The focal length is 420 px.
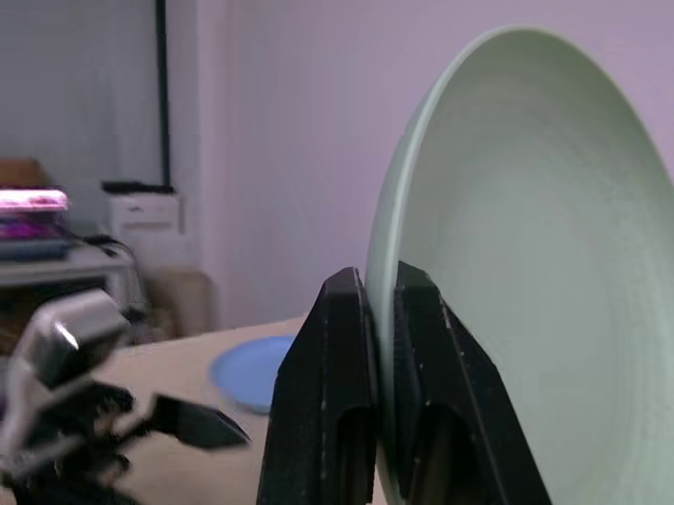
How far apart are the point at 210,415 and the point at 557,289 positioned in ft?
0.70

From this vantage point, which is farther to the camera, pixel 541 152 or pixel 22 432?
pixel 22 432

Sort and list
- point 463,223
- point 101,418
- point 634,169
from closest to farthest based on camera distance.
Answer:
point 463,223, point 634,169, point 101,418

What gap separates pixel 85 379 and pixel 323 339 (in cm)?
23.5

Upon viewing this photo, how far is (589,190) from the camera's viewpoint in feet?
0.53

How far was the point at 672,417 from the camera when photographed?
17.1cm

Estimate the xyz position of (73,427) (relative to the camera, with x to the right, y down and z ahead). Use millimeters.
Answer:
(-147, 99, 235)

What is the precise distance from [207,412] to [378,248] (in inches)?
8.97

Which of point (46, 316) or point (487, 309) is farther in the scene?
point (46, 316)

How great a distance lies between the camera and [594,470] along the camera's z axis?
145 mm

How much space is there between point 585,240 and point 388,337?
12.7 centimetres

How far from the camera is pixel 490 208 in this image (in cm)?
13.4

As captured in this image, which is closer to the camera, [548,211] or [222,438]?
[548,211]

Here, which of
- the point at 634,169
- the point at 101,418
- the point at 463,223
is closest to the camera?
the point at 463,223

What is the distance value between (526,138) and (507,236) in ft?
0.12

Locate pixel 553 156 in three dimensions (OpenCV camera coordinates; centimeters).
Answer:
(8.2, -3.6, 15.2)

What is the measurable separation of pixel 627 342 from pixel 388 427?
5.80 inches

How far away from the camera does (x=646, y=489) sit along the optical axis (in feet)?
0.47

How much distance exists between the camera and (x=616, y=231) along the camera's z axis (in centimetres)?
16.8

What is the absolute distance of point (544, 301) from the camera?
0.15 meters

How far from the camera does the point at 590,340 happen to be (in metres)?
0.16

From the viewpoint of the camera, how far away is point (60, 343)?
212 mm

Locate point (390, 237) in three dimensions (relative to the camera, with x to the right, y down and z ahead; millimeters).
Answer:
(11, -3, 77)
